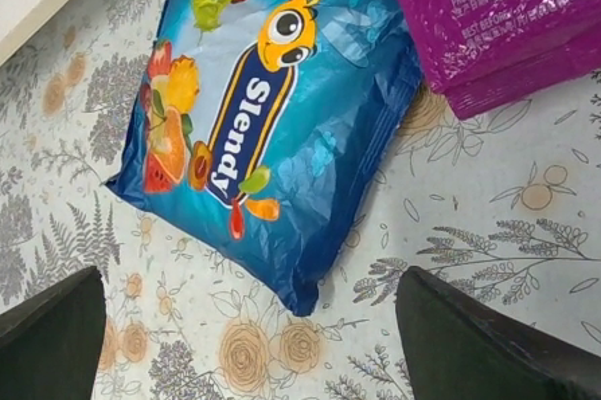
[request] Looking across the image horizontally, which side of the gripper fingers is the blue candy bag near [281, 82] on?
1) left
2) right
[reply] 2
[request] Moving the gripper 12 cm ahead, are its fingertips carried past the blue candy bag near [281, 82]?
1) No
2) Yes
[reply] 1
